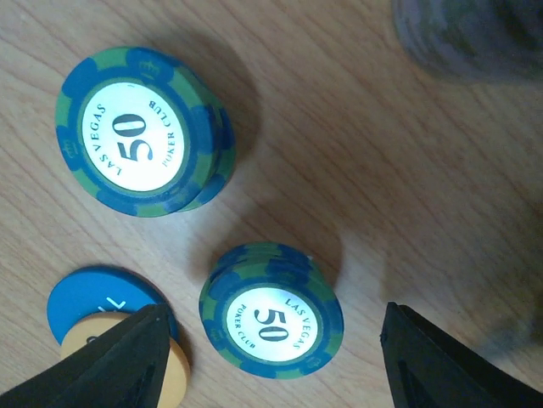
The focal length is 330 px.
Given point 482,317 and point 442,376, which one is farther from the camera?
point 482,317

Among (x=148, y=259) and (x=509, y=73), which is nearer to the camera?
(x=509, y=73)

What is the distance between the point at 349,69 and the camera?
0.082m

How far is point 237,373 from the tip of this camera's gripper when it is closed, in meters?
0.044

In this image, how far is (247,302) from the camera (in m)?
0.090

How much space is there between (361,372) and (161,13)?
0.417 feet

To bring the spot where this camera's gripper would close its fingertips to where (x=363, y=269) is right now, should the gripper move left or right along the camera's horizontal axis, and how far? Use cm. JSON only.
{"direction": "right", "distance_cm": 2.7}

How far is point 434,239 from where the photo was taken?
0.095m

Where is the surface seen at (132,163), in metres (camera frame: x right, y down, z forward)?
(-0.034, -0.010, 0.080)

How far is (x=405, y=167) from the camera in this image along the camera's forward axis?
0.089 metres

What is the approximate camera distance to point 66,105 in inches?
3.04

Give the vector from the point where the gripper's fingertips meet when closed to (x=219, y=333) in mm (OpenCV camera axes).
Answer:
(-16, 4, 0)

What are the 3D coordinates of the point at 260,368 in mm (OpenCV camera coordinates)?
(-4, 49, 98)

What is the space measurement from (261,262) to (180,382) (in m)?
0.066

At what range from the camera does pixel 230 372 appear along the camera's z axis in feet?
0.408

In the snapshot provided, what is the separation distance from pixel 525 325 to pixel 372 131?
7.8 centimetres

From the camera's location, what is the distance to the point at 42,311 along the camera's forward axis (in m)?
0.125

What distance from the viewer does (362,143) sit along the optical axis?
0.289 feet

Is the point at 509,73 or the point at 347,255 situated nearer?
the point at 509,73

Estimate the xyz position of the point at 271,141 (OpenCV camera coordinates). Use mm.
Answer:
(0, -17, 91)

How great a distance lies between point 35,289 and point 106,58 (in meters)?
0.096

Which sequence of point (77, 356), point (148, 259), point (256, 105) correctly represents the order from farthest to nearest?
point (148, 259) > point (256, 105) > point (77, 356)

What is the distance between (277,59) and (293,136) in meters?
0.020

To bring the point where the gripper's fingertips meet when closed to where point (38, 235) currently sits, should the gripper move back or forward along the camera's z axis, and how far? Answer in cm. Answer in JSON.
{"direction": "forward", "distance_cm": 1.8}

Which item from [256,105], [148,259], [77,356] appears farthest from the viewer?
[148,259]

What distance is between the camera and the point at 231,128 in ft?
0.296

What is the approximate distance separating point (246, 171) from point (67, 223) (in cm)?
6.4
